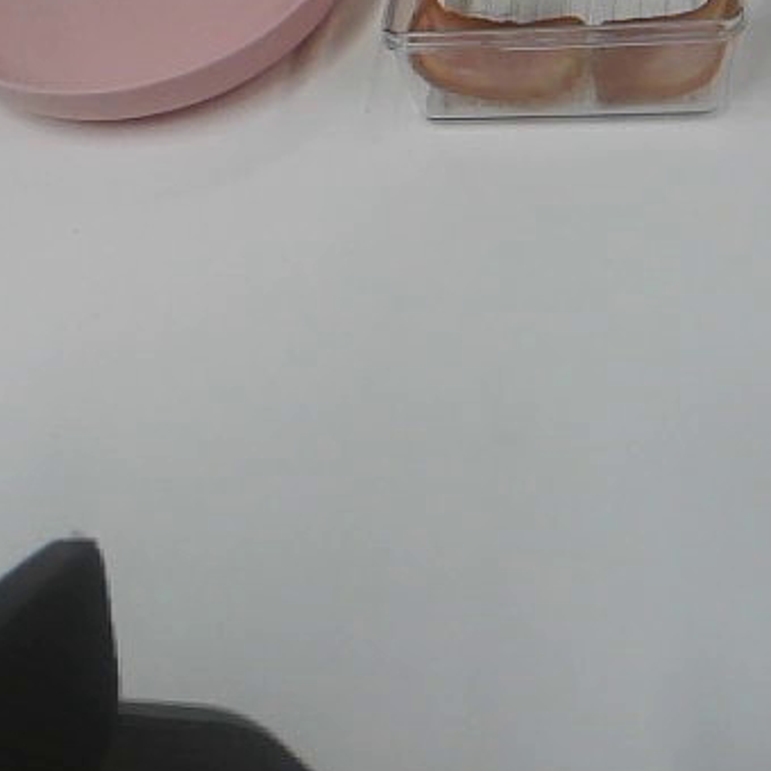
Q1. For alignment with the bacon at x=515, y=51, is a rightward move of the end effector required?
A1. yes

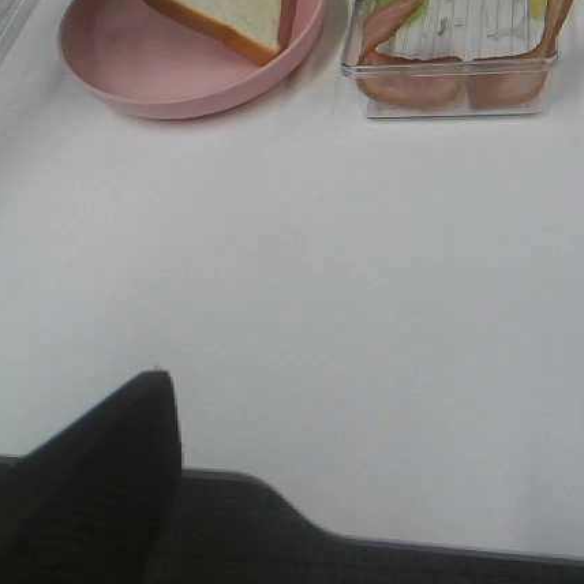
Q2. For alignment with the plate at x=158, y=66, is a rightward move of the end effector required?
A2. no

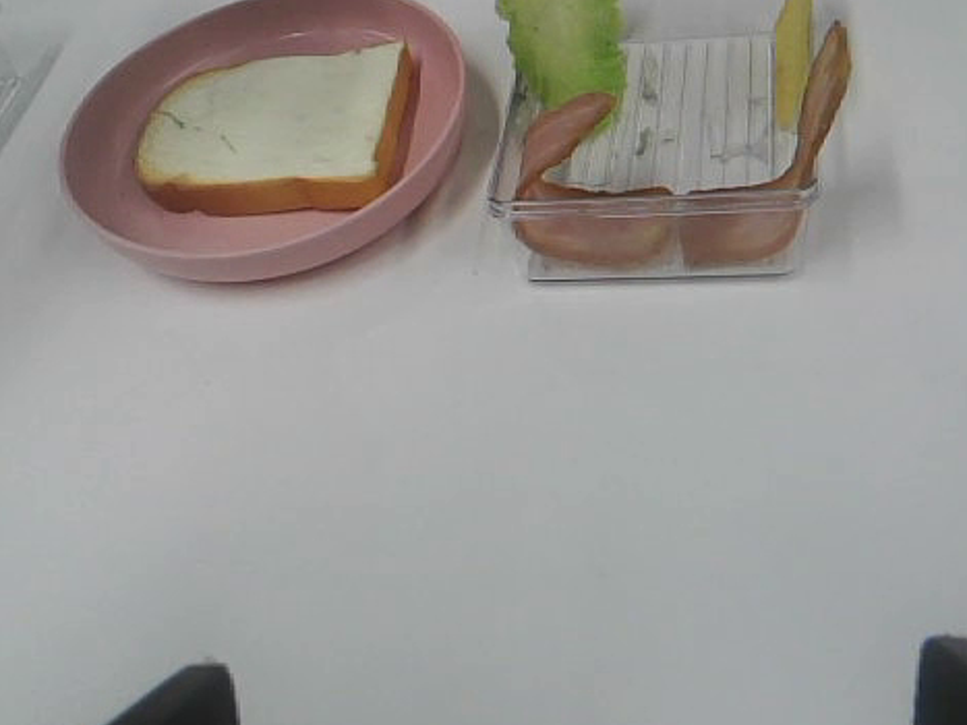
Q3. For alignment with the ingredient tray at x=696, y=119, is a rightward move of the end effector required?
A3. yes

